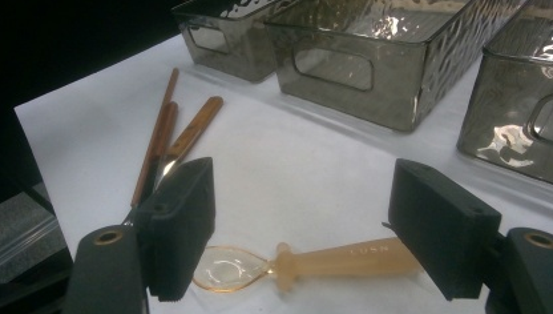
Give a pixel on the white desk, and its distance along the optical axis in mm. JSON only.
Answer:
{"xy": [294, 164], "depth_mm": 237}

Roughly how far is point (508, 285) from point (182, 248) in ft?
0.238

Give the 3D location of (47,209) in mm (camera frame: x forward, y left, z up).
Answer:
(1194, 956, -219)

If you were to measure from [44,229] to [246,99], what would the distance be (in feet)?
4.047

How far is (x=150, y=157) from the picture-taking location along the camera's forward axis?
270 mm

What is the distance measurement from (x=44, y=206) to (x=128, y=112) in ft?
3.797

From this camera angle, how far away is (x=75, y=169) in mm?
291

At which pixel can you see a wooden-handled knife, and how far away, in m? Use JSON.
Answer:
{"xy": [190, 131], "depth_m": 0.280}

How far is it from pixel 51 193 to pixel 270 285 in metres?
0.236

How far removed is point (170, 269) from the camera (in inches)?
2.65

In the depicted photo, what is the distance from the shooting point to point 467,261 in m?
0.069

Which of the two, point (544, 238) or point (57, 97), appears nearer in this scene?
point (544, 238)

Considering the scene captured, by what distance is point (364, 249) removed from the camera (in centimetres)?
15.5

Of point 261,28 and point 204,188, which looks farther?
point 261,28

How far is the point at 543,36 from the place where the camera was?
0.297 metres

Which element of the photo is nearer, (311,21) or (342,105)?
(342,105)

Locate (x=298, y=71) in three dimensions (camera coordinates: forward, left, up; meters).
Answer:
(0.278, -0.021, 0.082)

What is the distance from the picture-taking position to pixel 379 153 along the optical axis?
0.746 feet

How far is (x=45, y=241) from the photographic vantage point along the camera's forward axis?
3.551 feet

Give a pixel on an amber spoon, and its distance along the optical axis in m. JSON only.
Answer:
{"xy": [307, 264], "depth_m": 0.162}
